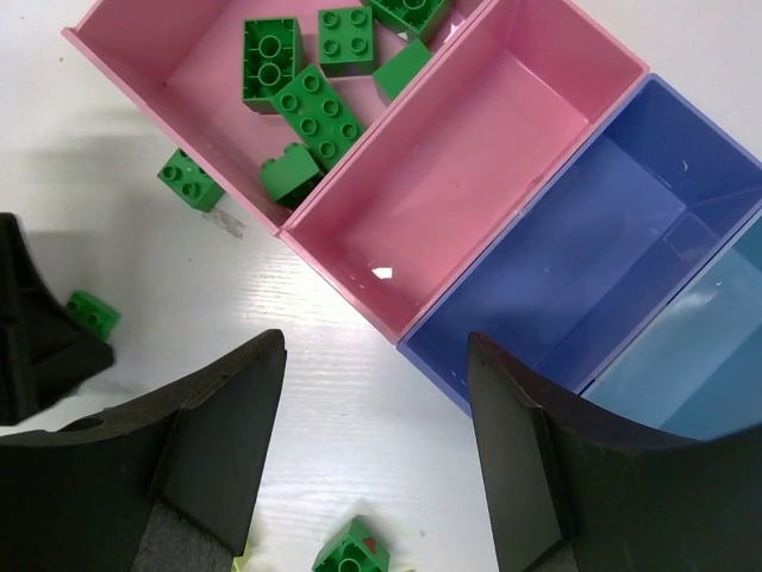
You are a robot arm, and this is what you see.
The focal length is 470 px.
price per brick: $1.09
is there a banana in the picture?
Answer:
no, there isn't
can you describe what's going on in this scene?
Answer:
a gripper is held over a pale tabletop with a row of pink and blue bins on it. one pink bin holds several green toy bricks, while the bins next to it look empty. a few more green bricks are lying loose on the table.
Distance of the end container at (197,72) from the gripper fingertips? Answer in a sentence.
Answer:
The separation between the fingertips and the end container at (197,72) measures 23.9 cm.
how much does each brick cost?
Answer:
each brick costs $1.09.
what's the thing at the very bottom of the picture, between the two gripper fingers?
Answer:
a green toy brick
